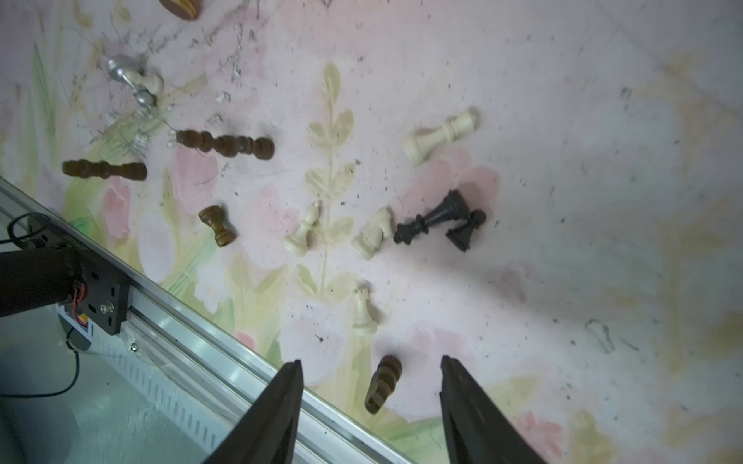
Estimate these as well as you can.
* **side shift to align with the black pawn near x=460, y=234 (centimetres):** right: 5.2
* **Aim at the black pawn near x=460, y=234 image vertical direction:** up
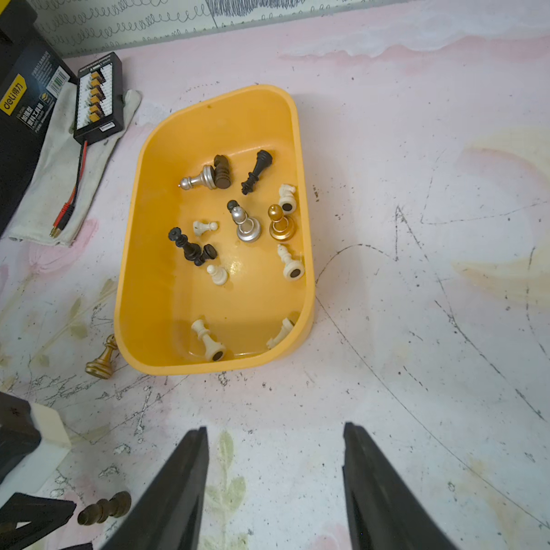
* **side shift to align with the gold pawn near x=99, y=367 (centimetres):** left: 16.3
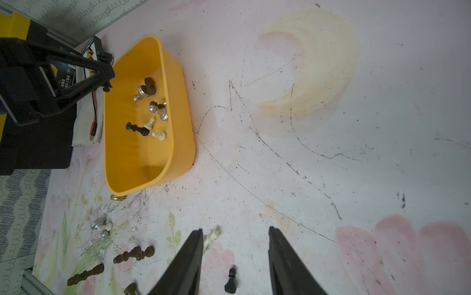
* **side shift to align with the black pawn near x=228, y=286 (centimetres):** left: 0.7
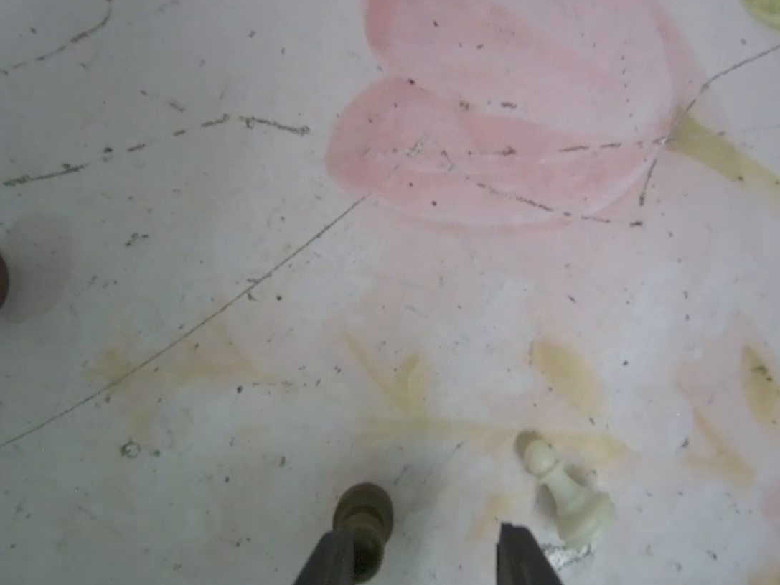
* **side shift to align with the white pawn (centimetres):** right: 4.3
